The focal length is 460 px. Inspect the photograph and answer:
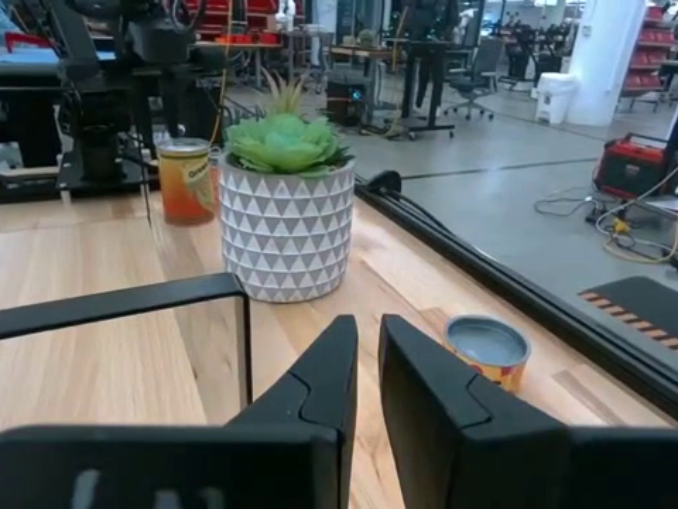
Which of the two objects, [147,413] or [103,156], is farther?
[103,156]

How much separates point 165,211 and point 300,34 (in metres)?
4.82

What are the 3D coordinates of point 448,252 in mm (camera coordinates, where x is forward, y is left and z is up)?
(568, -133, 2)

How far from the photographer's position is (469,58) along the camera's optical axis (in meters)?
5.17

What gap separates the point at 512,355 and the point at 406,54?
515.1 cm

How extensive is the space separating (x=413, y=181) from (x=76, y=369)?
375.4cm

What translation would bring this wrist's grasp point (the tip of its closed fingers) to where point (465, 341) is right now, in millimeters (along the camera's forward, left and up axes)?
(262, -93, -50)

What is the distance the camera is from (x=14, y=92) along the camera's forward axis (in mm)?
996

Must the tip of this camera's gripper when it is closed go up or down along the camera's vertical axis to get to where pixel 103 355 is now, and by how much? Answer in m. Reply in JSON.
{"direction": "down", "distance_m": 0.047}

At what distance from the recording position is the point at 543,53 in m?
5.16

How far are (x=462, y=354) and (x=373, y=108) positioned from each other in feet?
17.03

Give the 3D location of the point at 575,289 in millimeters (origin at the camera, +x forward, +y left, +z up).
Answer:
(2404, -1218, -179)

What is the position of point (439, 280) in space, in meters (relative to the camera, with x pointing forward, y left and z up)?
(0.518, -0.112, -0.029)

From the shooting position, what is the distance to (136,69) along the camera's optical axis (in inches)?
20.83

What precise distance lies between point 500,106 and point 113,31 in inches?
221.13

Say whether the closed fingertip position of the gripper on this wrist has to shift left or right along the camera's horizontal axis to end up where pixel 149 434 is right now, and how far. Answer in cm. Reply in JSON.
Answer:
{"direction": "left", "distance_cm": 2.2}

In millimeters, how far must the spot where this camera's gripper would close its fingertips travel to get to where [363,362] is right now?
282

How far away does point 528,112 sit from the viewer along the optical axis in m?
5.38

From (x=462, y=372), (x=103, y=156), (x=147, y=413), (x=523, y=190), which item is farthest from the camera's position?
(x=523, y=190)

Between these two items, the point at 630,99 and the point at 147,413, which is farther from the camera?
the point at 630,99

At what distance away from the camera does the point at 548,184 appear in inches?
160.06

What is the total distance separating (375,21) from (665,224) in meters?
3.35

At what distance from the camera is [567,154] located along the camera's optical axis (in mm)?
4627

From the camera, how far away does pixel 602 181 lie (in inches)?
140.80

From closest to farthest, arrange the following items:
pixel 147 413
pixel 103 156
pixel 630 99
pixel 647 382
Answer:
pixel 147 413
pixel 647 382
pixel 103 156
pixel 630 99

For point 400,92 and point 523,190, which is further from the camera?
point 400,92

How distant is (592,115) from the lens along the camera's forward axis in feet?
16.05
